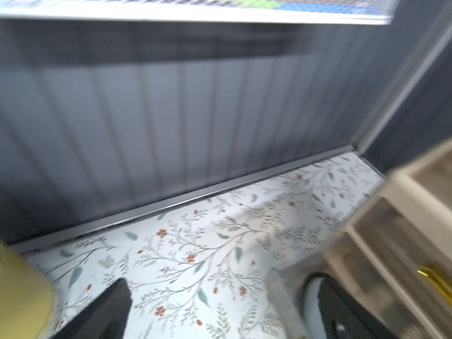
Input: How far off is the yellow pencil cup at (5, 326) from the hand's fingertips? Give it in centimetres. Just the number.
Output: 26.9
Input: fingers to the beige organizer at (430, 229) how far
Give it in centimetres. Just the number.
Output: 20.5
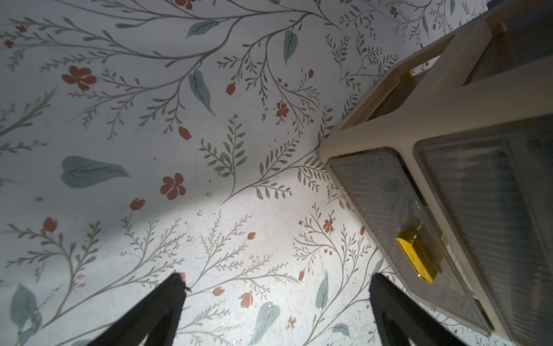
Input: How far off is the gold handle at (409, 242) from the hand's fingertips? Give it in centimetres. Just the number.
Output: 11.3
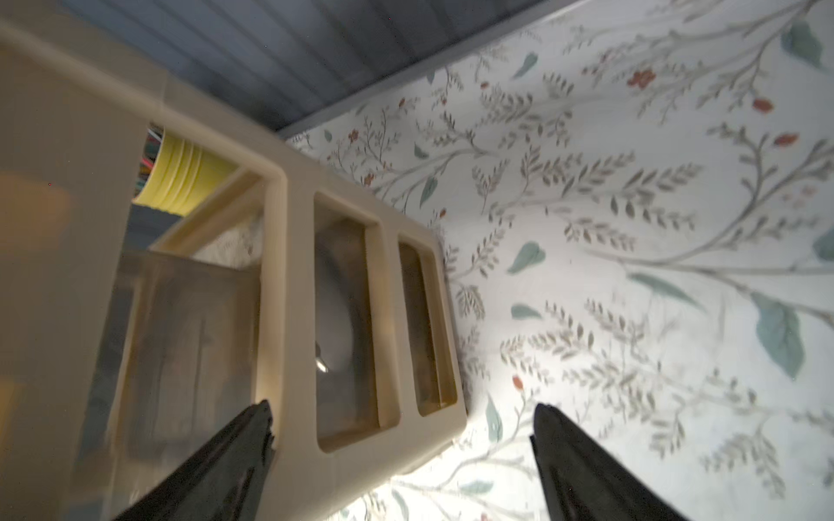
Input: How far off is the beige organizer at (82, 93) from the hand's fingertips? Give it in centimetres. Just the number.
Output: 14.9
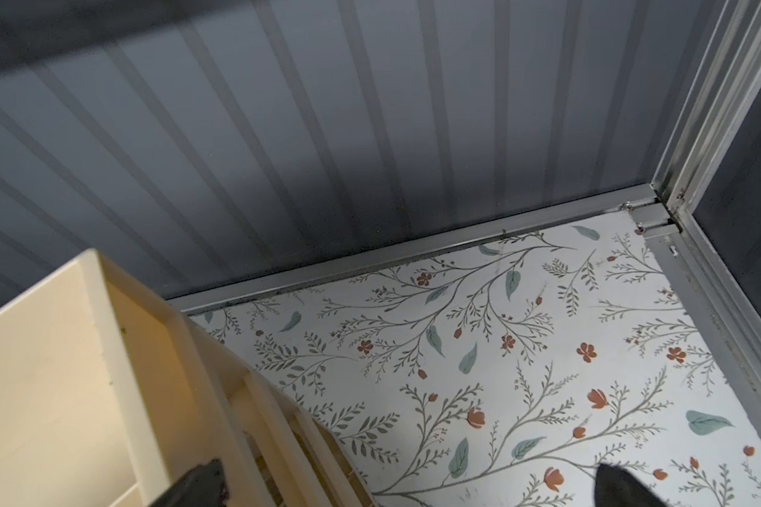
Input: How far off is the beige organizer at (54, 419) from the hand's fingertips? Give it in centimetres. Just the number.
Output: 16.5
